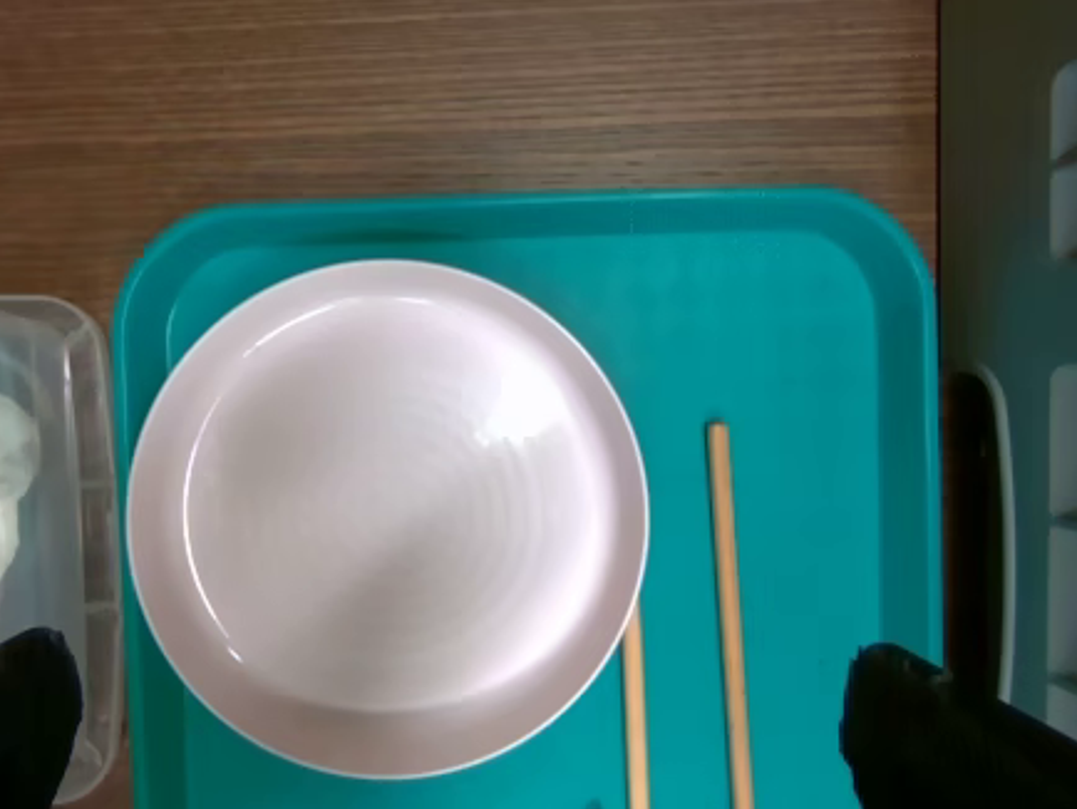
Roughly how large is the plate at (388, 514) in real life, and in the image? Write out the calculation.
Actual span ≈ 18.5 cm
Edges: (127, 519), (646, 519)
Span in the image = 646 - 127 = 519 px
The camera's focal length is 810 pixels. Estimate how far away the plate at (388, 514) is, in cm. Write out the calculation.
Distance from the camera = focal length · actual span / span in the image = 810 · 18.5 / 519 = 28.9 cm
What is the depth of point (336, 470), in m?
0.303
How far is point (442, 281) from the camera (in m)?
0.288
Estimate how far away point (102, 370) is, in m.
0.298
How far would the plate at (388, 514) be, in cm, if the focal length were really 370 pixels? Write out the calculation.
Distance from the camera = focal length · actual span / span in the image = 370 · 18.5 / 519 = 13.2 cm
